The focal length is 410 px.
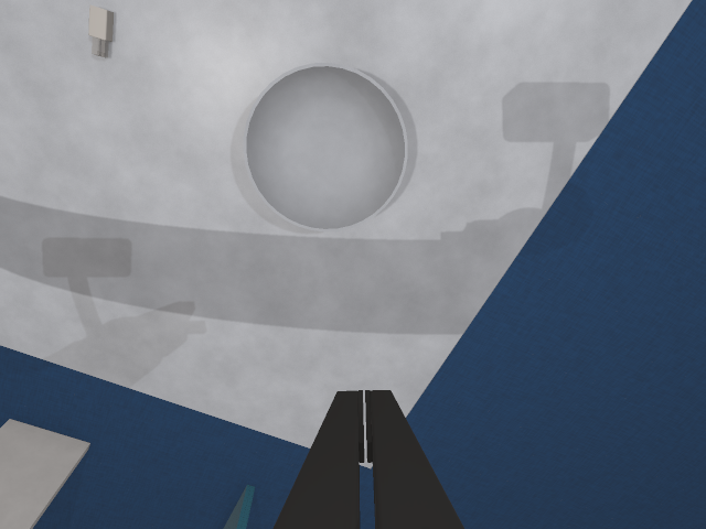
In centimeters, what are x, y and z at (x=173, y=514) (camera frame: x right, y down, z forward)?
(-75.7, 105.5, 172.5)

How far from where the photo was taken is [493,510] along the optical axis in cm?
176.9

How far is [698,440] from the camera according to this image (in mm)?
1636

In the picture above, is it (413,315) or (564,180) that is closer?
(564,180)

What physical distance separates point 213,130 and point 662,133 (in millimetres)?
1285

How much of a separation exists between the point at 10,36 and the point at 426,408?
1.500 meters

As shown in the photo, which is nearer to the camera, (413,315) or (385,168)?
(385,168)

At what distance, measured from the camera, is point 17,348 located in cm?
52.2

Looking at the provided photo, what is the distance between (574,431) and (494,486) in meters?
0.403

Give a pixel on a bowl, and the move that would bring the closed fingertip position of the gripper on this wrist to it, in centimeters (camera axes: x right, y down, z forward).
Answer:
[325,147], offset (-3.2, -16.8, 29.8)

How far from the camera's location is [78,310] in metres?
0.503

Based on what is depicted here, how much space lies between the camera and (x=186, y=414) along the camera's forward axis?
1.518 m

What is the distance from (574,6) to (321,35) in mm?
243

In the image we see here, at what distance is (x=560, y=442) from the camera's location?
1621 mm

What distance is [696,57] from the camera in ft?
3.569

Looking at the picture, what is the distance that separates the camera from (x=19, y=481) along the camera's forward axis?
134.6 centimetres

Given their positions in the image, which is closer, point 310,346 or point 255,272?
point 255,272

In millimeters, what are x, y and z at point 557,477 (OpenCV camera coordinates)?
(851, 888, 1699)

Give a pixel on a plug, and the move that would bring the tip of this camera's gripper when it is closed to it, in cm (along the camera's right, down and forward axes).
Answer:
(100, 30), offset (-23.5, -25.9, 24.2)
